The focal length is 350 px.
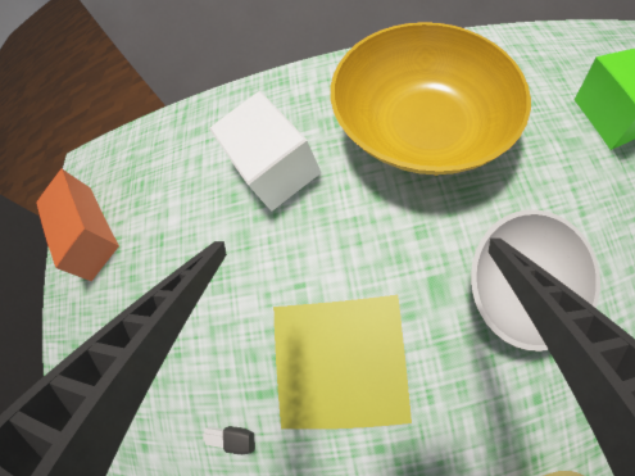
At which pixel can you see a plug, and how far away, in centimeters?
(231,439), 18.9 centimeters

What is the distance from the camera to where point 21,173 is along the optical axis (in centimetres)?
149.5

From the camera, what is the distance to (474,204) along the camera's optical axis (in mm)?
213

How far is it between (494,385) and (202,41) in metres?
0.610

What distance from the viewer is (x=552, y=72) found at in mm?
229

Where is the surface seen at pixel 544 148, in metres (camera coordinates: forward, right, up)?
(0.211, 0.167, 0.065)

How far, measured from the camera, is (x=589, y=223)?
0.187 m

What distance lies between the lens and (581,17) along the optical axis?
468mm

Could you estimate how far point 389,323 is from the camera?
19.9 cm

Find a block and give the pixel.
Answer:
(266,150)

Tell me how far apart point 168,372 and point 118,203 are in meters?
0.162

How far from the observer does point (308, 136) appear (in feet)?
0.853

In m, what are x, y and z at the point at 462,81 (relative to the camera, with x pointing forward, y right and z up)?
(0.233, 0.111, 0.121)

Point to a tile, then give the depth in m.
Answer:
(341,365), 0.198 m

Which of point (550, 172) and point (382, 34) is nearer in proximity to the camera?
point (550, 172)

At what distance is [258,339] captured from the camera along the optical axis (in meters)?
0.219

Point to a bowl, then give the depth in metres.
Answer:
[547,250], 0.184 metres

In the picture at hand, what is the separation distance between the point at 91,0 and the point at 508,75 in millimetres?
574

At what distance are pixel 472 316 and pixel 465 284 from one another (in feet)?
0.068
